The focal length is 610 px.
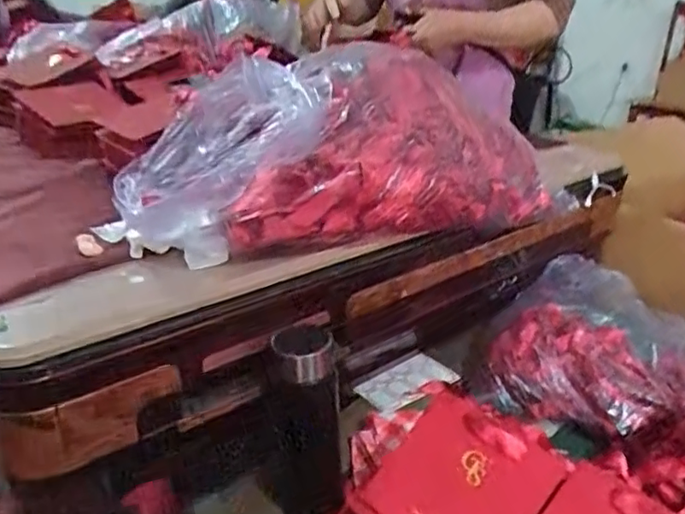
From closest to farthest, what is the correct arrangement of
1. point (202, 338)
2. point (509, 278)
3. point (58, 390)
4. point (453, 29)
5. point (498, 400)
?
point (58, 390), point (202, 338), point (498, 400), point (509, 278), point (453, 29)

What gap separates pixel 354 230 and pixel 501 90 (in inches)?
30.61

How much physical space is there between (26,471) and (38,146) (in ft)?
2.559

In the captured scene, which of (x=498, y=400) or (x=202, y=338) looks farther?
(x=498, y=400)

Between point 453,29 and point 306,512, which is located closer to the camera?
point 306,512

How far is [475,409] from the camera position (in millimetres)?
615

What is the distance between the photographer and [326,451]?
657 mm

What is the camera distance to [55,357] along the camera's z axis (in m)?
0.472

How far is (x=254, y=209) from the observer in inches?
21.16

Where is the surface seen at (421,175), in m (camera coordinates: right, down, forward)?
(0.078, -0.081, 0.602)

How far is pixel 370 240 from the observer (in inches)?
24.63

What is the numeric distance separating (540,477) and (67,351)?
41.7cm

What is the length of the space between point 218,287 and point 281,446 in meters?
0.197

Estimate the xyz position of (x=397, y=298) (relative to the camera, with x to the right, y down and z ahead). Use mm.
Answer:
(62, 47, 685)

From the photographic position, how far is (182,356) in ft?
1.738

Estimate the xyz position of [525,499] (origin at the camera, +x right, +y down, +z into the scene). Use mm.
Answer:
(162, 214, 540)

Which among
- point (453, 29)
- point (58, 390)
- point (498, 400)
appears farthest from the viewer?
point (453, 29)

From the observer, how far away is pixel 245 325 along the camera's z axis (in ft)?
1.855

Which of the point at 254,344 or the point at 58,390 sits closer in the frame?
the point at 58,390

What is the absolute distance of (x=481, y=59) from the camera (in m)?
1.131

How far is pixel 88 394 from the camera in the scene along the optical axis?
0.485m

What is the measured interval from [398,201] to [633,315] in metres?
0.386

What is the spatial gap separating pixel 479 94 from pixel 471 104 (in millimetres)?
25
